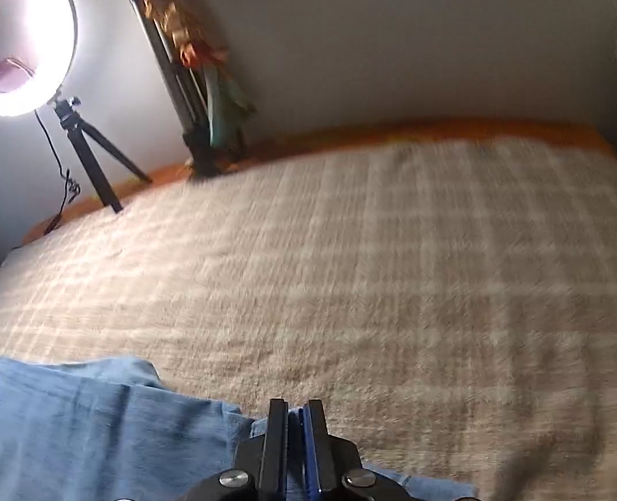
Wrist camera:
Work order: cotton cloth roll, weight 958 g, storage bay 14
Depth of pixel <467, 86> from the viewer? Reply in plain English. Answer: Depth: 37.4 centimetres.
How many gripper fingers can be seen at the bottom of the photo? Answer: There are two gripper fingers.
In this image, which is closer: the point near <83, 435> or pixel <256, 492>? Reply in plain English. Answer: I'd say pixel <256, 492>.
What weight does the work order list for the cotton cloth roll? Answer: The work order lists a weight of 958 g.
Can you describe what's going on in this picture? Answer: A gripper points down at a blue piece of fabric lying on a surface covered with a beige, checked cloth. Toward the back, a lamp and some dark upright items stand near a plain pale wall.
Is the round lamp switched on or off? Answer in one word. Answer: On
What distance is there between pixel <14, 317> and the point near <83, 435>? Reply in plain English. Answer: The distance is about 32.8 centimetres.
